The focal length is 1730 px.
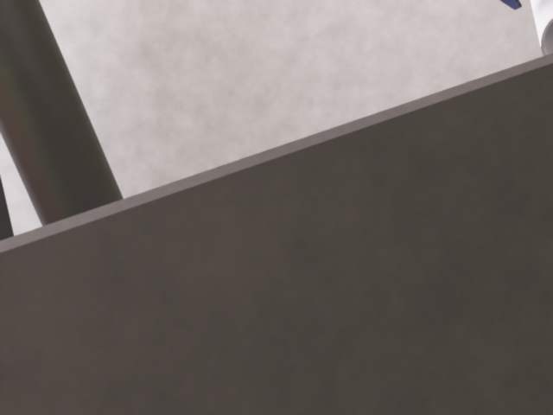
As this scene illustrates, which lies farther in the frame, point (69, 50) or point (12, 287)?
point (69, 50)

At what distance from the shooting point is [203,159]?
4.190m

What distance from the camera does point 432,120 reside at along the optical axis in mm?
1020

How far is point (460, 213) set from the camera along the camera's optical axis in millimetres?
1042

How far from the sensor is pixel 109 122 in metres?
4.093

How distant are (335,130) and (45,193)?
48.2 centimetres

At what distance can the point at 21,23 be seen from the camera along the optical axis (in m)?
1.372

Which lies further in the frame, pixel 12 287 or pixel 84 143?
pixel 84 143

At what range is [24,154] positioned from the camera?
1412 mm

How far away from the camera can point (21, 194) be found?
4.061 m

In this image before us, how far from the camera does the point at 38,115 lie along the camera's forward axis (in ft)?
4.574

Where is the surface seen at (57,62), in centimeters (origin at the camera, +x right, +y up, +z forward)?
(-17.7, 11.7, 140.0)

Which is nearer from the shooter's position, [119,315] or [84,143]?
[119,315]

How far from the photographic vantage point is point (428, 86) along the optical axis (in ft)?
14.250

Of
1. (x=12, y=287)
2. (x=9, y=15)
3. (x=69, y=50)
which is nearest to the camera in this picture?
(x=12, y=287)

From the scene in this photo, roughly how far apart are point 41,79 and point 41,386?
53.0 centimetres

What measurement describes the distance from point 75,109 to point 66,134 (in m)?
0.023

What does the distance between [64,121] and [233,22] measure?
9.063 ft

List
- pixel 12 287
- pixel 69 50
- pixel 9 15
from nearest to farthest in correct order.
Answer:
1. pixel 12 287
2. pixel 9 15
3. pixel 69 50

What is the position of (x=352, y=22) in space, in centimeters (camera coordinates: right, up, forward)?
(18.7, 45.3, 424.0)

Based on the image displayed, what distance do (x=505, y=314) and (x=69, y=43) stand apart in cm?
304.5

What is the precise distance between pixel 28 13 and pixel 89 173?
141 millimetres

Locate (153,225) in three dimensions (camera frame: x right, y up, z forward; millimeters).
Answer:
(-66, -9, 924)
